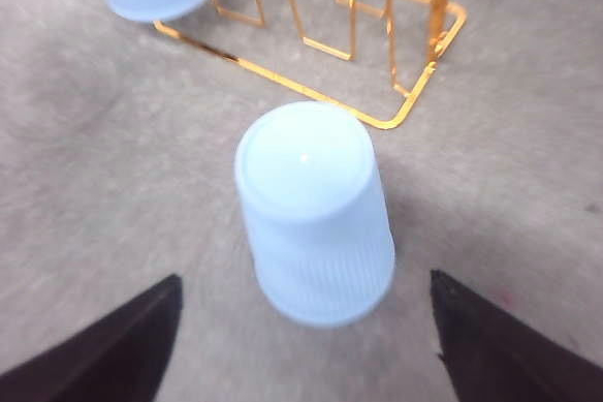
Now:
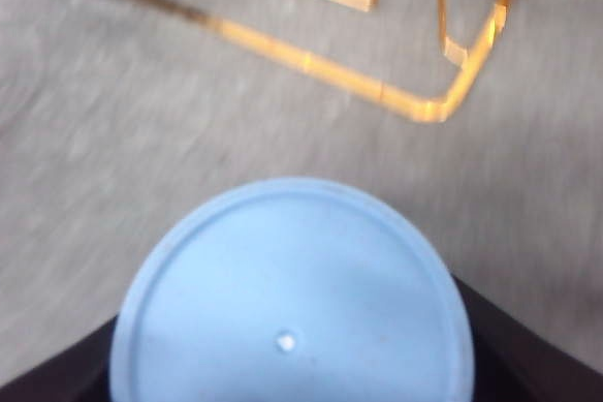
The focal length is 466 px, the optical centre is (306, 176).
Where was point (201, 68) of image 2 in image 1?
[234, 92]
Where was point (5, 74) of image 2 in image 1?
[89, 88]
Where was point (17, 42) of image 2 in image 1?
[98, 67]
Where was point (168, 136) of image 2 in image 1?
[210, 134]
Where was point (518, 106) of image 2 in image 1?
[438, 126]
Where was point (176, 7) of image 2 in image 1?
[217, 52]
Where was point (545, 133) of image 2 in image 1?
[453, 142]
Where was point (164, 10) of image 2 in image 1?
[208, 54]
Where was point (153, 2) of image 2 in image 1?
[200, 48]
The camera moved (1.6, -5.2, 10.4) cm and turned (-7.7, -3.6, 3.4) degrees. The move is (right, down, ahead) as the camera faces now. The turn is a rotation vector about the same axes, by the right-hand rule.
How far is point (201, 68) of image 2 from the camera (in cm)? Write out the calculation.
Match in image 1: (234, 92)
Lens distortion: small
Without the rotation = (234, 92) rotated by (7.7, 3.6, -3.4) degrees = (255, 30)
Parallax in x = 255 - 201 = 54 px
Pixels from centre = 255 - 306 = -51 px
Depth = (focal length × move right - pixels from centre × move ahead) / parallax = (466 × 1.6 - (-51) × 10.4) / 54 = (745.6 - (-530.4)) / 54 = 1276 / 54 = 23.6 cm
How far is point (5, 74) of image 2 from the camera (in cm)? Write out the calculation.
Match in image 1: (89, 88)
Lens distortion: small
Without the rotation = (89, 88) rotated by (7.7, 3.6, -3.4) degrees = (111, 37)
Parallax in x = 111 - 5 = 106 px
Pixels from centre = 111 - 306 = -195 px
Depth = (focal length × move right - pixels from centre × move ahead) / parallax = (466 × 1.6 - (-195) × 10.4) / 106 = (745.6 - (-2028)) / 106 = 2773.6 / 106 = 26.2 cm
